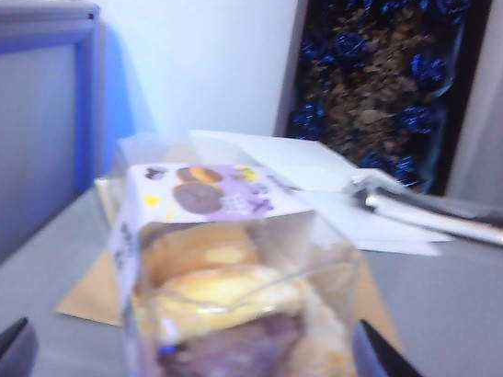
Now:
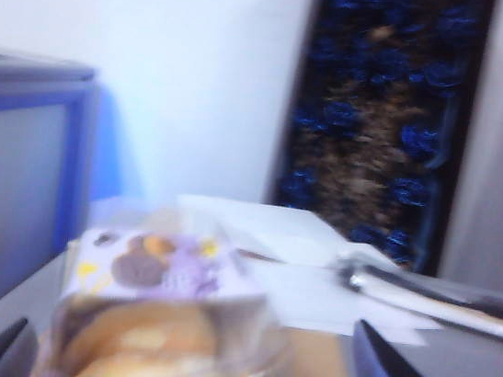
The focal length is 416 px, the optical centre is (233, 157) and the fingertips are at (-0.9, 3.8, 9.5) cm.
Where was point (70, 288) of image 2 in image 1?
[144, 217]
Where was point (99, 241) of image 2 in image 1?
[150, 174]
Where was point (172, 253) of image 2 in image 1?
[221, 181]
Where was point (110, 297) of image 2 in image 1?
[183, 222]
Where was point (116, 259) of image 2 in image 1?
[175, 189]
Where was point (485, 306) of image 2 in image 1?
[491, 219]
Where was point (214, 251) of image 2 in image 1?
[255, 177]
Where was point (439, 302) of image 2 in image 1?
[448, 218]
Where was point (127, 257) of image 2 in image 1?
[183, 186]
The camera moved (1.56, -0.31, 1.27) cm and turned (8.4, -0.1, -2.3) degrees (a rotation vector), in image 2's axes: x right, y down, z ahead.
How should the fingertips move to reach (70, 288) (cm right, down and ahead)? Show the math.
In image 1: (144, 217)
Lens distortion: small
Corrected for the turn = (144, 217) rotated by (-8.4, 0.1, 2.3) degrees = (138, 277)
Shift in x = 138 - 70 = 68 px
Pixels from centre = 138 - 233 = -95 px
Depth = (focal length * move right - pixels from centre * move ahead) / shift = (416 * 1.56 - (-95) * 1.27) / 68 = (648.96 - (-120.65)) / 68 = 769.61 / 68 = 11.3 cm
Right of the camera = (x - centre x) * depth / focal length = (70 - 233) * 11.3 / 416 = -4.4 cm
Down from the camera = (y - centre y) * depth / focal length = (288 - 157) * 11.3 / 416 = 3.6 cm
From the fingertips = (right, down, depth) - fingertips = (-4.4, 3.6, 11.3) - (-0.9, 3.8, 9.5) = (-3.5, -0.2, 1.8) cm
Between the fingers? no
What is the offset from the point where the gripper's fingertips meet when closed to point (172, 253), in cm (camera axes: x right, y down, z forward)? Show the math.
In image 1: (221, 181)
Lens distortion: small
Corrected for the turn = (221, 181) rotated by (-8.4, 0.1, 2.3) degrees = (219, 243)
Shift in x = 219 - 172 = 47 px
Pixels from centre = 219 - 233 = -14 px
Depth = (focal length * move right - pixels from centre * move ahead) / shift = (416 * 1.56 - (-14) * 1.27) / 47 = (648.96 - (-17.78)) / 47 = 666.74 / 47 = 14.2 cm
Right of the camera = (x - centre x) * depth / focal length = (172 - 233) * 14.2 / 416 = -2.1 cm
Down from the camera = (y - centre y) * depth / focal length = (253 - 157) * 14.2 / 416 = 3.3 cm
From the fingertips = (right, down, depth) - fingertips = (-2.1, 3.3, 14.2) - (-0.9, 3.8, 9.5) = (-1.2, -0.5, 4.7) cm
Between the fingers? no
